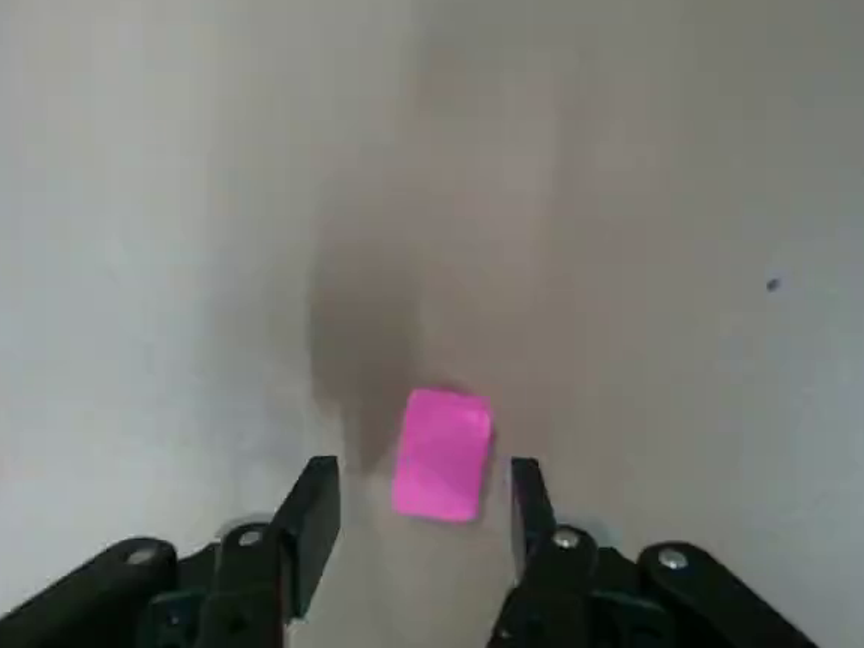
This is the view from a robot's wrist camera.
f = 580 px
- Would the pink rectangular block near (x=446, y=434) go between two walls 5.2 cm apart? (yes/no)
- yes
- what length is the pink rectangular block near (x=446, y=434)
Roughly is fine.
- approximately 3 cm
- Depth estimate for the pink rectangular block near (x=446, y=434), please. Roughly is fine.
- approximately 16 cm
